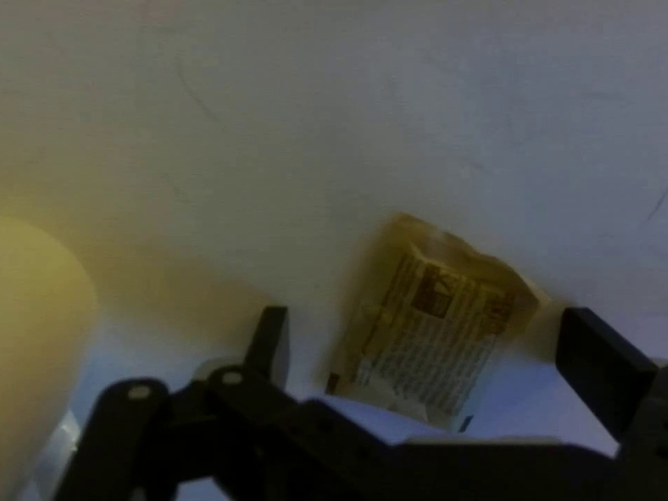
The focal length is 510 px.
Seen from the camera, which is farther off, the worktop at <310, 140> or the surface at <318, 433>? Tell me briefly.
the worktop at <310, 140>
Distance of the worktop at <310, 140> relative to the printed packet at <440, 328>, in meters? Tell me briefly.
Just about 0.068 m.
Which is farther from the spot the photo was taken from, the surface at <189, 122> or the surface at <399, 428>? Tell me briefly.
The surface at <399, 428>.
